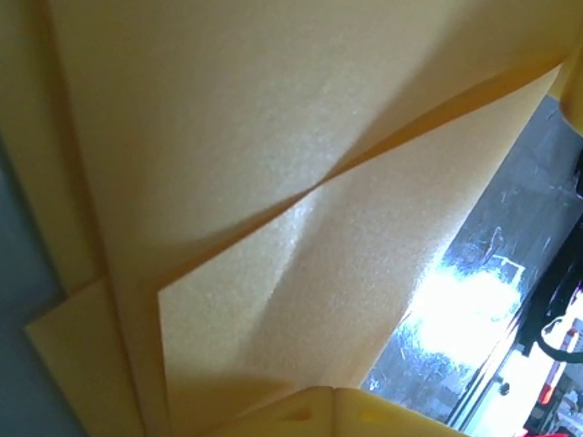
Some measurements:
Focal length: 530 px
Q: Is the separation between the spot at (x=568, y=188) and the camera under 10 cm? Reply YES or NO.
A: NO
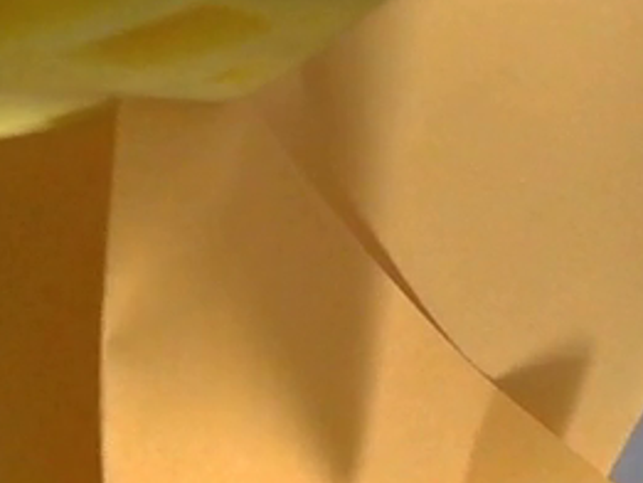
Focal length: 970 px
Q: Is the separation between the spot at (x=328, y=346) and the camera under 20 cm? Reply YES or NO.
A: YES
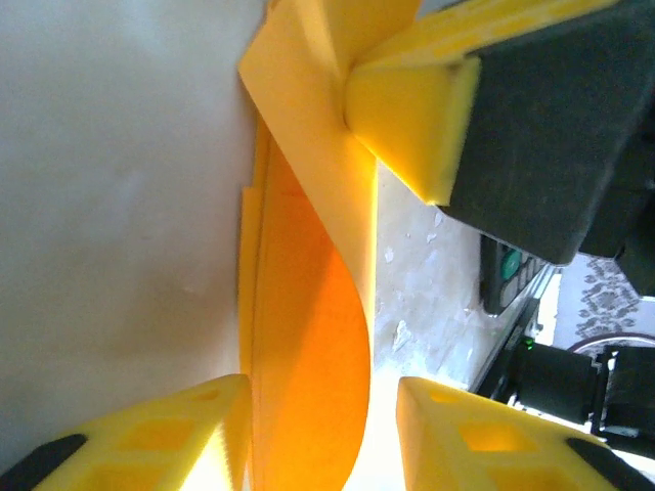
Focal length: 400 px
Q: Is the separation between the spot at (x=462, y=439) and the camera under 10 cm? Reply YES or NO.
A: YES
